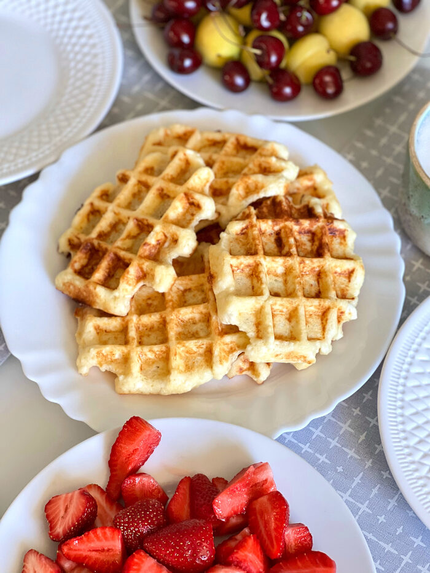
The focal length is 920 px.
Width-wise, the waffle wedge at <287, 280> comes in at 3.5 inches.
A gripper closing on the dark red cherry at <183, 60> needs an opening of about 1.0 inches.
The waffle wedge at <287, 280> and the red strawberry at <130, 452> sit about 5.7 inches from each other.
